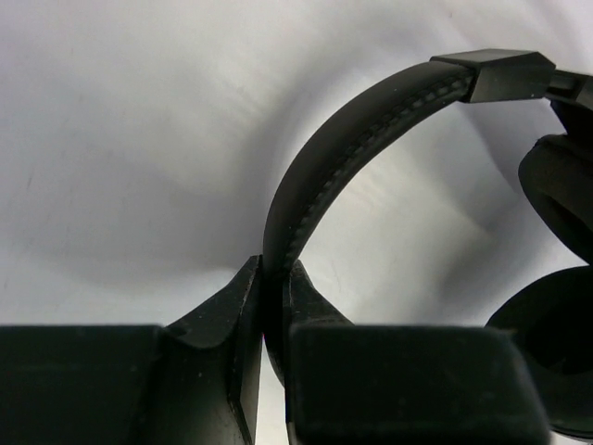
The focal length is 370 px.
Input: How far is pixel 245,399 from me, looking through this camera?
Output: 81 mm
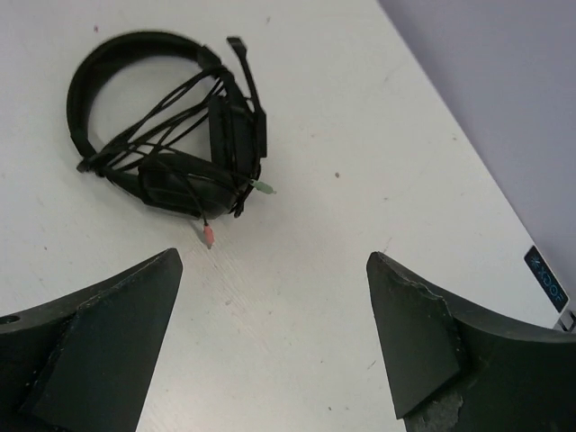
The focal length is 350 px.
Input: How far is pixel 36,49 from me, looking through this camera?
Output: 337 mm
